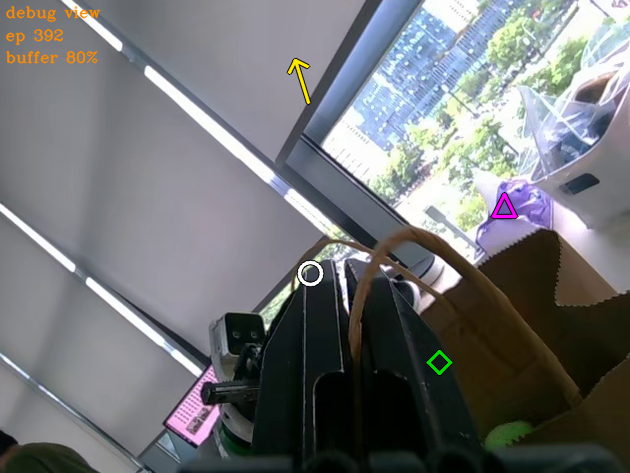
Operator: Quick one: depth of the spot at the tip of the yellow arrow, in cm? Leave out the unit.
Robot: 86.9
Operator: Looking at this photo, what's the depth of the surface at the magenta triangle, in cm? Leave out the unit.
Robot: 62.7
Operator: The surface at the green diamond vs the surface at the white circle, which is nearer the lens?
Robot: surface at the green diamond
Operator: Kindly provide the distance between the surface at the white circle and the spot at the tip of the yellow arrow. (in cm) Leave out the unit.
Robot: 88.2
